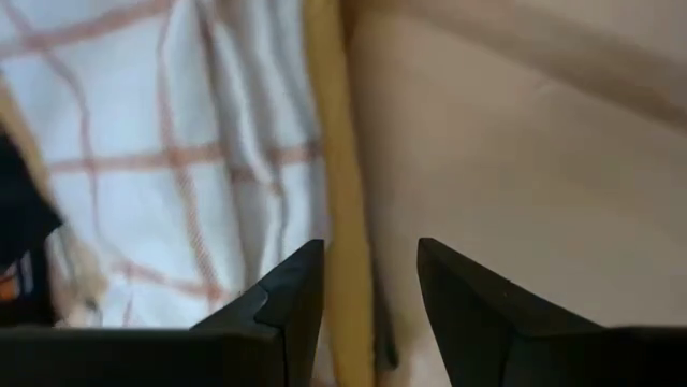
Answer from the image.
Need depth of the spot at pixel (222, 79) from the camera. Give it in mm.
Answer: Roughly 127 mm
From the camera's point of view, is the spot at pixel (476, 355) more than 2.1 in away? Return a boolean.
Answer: True
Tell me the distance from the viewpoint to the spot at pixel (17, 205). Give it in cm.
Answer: Roughly 21.3 cm
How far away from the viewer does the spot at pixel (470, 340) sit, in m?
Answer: Roughly 0.072 m
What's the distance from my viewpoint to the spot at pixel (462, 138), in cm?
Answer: Roughly 11.9 cm
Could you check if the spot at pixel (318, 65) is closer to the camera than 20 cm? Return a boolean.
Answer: True
